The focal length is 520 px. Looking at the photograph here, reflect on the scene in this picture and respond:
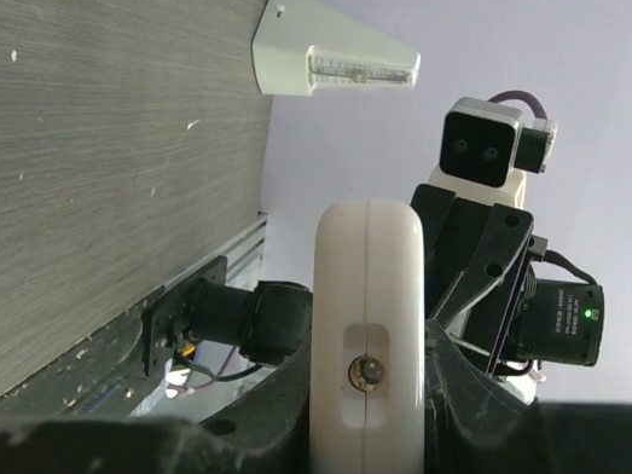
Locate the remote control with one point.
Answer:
[367,328]

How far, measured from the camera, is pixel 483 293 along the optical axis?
23.6 cm

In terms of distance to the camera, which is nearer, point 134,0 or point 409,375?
point 409,375

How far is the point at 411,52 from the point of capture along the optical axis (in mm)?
652

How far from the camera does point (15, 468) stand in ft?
0.11

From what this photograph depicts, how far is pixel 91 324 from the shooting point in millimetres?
411

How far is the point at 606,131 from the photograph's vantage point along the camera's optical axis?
74.7 centimetres

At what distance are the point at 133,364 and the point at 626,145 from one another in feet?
2.41

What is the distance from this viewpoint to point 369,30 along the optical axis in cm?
66.0

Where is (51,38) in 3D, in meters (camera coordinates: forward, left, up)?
(0.312, 0.143, 0.109)

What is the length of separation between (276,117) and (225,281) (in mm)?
282

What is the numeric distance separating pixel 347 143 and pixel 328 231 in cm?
75.6

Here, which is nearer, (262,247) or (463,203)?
(463,203)

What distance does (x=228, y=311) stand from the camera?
1.857ft

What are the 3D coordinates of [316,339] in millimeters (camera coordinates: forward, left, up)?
(77, 0, -15)

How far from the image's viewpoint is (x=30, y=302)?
337 mm

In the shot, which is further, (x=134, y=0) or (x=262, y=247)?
(x=262, y=247)

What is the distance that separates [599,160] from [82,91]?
2.340ft
